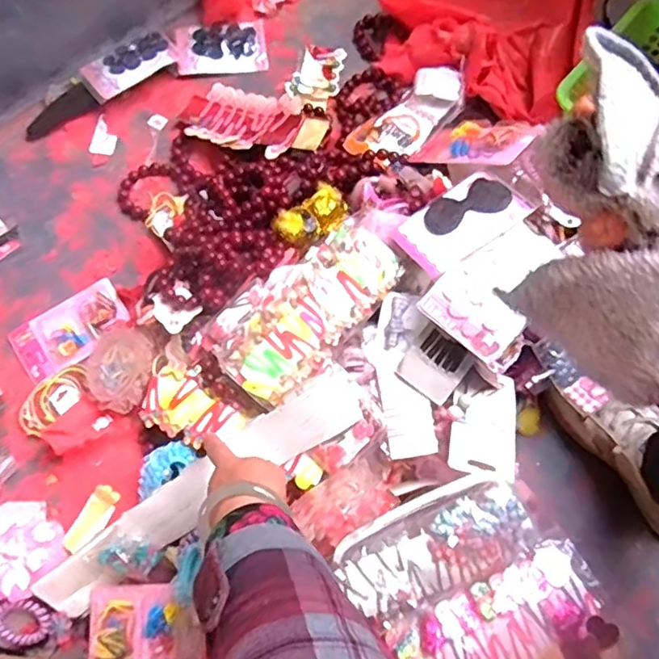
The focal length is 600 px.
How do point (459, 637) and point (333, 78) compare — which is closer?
point (459, 637)

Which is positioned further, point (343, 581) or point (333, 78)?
point (333, 78)

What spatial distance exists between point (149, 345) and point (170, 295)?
6.4 centimetres

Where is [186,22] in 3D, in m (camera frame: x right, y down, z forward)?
(-0.211, -0.452, 0.885)

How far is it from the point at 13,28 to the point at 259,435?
1.944 ft

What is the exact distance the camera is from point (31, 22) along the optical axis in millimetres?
754

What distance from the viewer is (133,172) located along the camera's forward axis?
0.81 m

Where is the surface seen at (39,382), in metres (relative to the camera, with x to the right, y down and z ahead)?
(-0.351, 0.064, 0.728)

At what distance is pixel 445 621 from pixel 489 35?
2.310 feet

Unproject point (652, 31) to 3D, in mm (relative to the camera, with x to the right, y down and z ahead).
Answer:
(460, -423, 856)

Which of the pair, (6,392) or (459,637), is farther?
(6,392)

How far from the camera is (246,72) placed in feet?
2.82

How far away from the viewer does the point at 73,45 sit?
32.11 inches

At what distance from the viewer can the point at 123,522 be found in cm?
61.2

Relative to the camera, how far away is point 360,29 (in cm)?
87.7

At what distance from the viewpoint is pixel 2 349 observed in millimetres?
737

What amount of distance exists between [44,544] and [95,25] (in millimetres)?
663

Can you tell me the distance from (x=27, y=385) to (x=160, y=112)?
0.41 metres

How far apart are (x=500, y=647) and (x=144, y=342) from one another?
484 mm

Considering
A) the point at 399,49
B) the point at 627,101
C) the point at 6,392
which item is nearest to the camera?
the point at 627,101

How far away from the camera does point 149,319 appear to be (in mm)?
697

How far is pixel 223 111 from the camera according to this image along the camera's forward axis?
825 mm

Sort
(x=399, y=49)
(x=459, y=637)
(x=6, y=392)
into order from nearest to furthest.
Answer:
(x=459, y=637) → (x=6, y=392) → (x=399, y=49)
